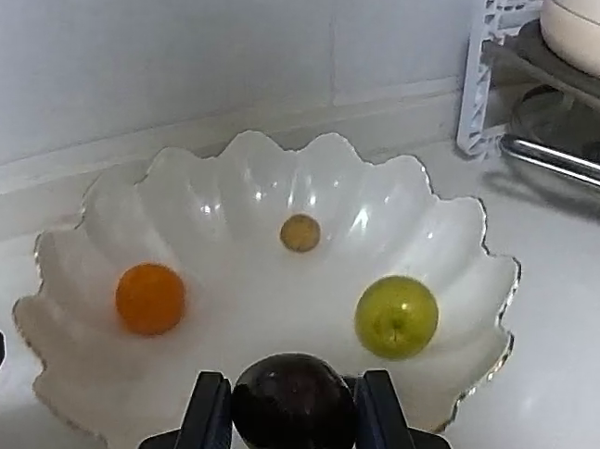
Q: Width of the green fruit at column 394, row 309 please. Tell me briefly.
A: 47 mm wide.
Q: I want to know how far the white scalloped bowl is from the camera. Tell me briefly.
A: Around 411 mm.
Q: What's the length of the vector from the white scalloped bowl at column 209, row 218 to the green fruit at column 394, row 309? Tell me briefly.
A: It's about 163 mm.
